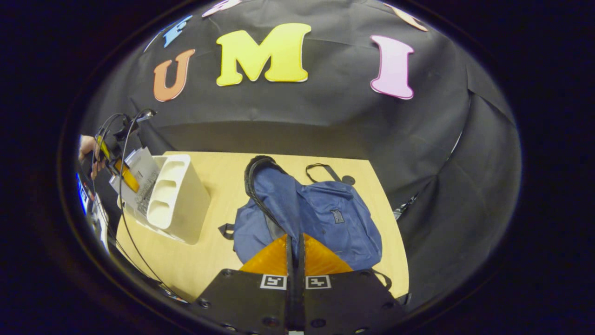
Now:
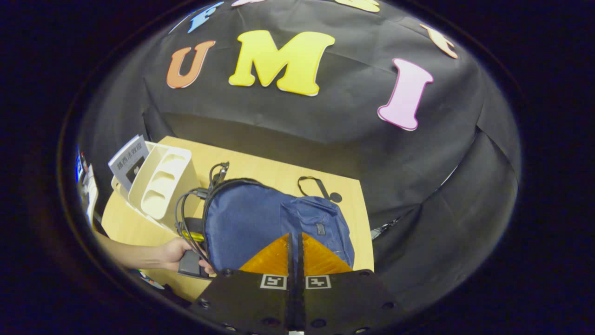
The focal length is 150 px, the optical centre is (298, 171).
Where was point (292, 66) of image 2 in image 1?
[276, 57]
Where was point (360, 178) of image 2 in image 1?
[368, 158]
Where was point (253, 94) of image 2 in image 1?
[243, 90]
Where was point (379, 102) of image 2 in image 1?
[369, 76]
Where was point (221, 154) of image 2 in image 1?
[222, 158]
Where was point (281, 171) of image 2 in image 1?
[287, 164]
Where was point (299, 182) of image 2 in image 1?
[307, 171]
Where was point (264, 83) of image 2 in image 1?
[252, 78]
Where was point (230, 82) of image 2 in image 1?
[218, 83]
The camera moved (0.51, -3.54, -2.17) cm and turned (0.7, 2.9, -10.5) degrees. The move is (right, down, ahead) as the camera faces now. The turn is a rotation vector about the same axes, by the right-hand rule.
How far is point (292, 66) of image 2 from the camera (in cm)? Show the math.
Match in image 1: (276, 57)
Lens distortion: too large to triangulate
Estimated depth ~ 35.6 cm
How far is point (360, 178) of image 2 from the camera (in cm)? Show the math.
Match in image 1: (368, 158)
Lens distortion: too large to triangulate
Estimated depth ~ 60.5 cm
